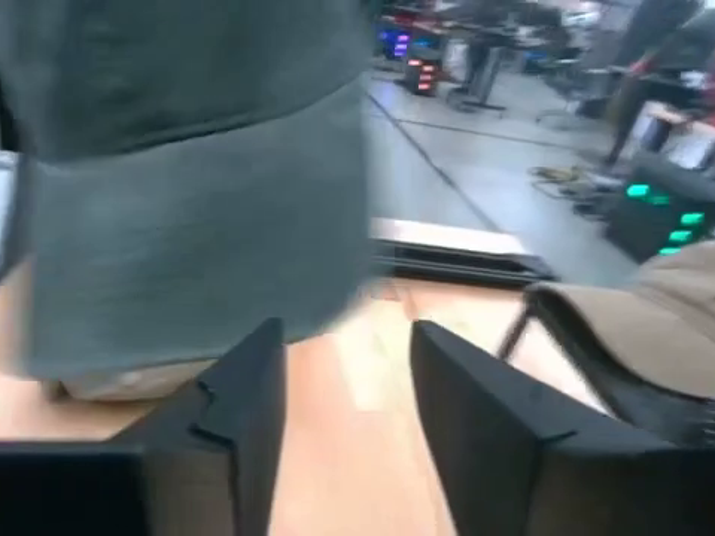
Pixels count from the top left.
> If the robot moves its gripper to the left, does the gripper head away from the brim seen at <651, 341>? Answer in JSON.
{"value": true}
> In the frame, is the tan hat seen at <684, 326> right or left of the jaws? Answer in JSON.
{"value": "right"}
